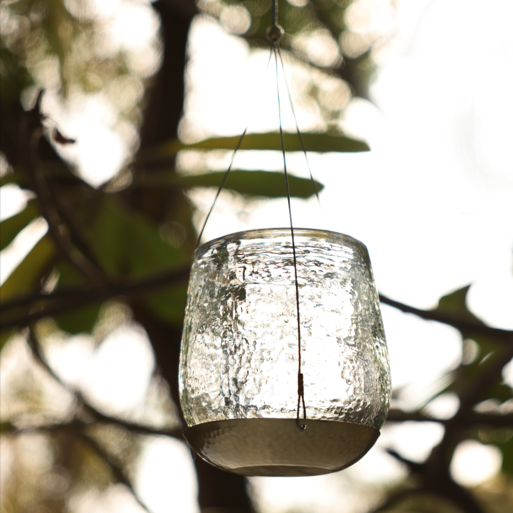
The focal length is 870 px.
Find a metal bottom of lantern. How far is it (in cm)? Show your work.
Pixel: (281, 445)
Opposite edges: (188, 442), (371, 446)
Apparent size = √((371 - 188)² + (446 - 442)²) = 183 px
Real size ≈ 8.6 cm
Depth = focal length · real size / apparent size = 870 · 8.6 / 183 = 40.9 cm
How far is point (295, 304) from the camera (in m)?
0.412
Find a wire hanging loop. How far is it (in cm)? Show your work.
Pixel: (292, 230)
Opposite edges: (276, 0), (301, 429)
Apparent size = √((301 - 276)² + (429 - 0)²) = 430 px
Real size ≈ 19.4 cm
Depth = focal length · real size / apparent size = 870 · 19.4 / 430 = 39.3 cm
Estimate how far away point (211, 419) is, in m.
0.421
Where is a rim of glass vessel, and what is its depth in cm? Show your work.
Pixel: (283, 234)
Opposite edges: (194, 251), (360, 241)
Apparent size = √((360 - 194)² + (251 - 241)²) = 166 px
Real size ≈ 8.1 cm
Depth = focal length · real size / apparent size = 870 · 8.1 / 166 = 42.5 cm
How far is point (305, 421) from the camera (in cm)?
39.7
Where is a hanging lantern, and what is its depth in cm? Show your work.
Pixel: (270, 352)
Opposite edges: (283, 230), (285, 475)
Apparent size = √((285 - 283)² + (475 - 230)²) = 245 px
Real size ≈ 11.6 cm
Depth = focal length · real size / apparent size = 870 · 11.6 / 245 = 41.2 cm
